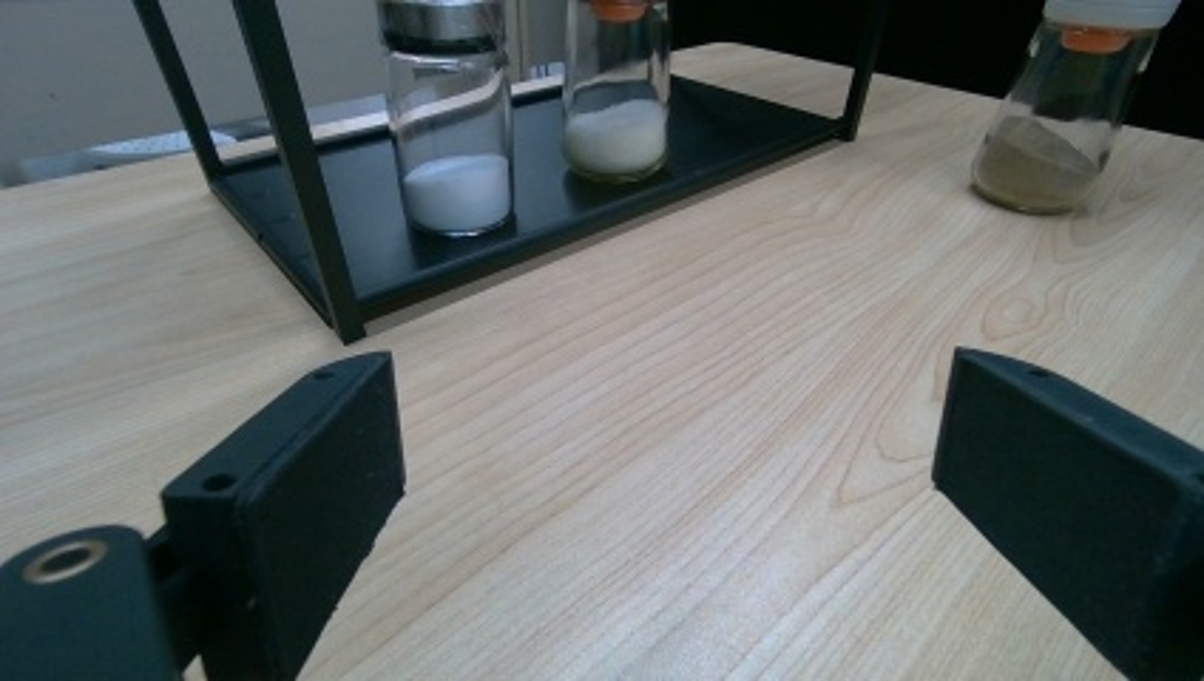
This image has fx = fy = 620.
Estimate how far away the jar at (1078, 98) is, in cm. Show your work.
Physical span ≈ 5.8 cm
Edge pixels: (1022, 73), (1121, 118)
Span in the image = √((1121 - 1022)² + (118 - 73)²) = 109 px
Depth = focal length × physical span / span in the image = 620 × 5.8 / 109 = 33.0 cm
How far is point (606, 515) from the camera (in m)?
0.194
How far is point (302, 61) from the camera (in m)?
1.389
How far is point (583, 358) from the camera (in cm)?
25.8
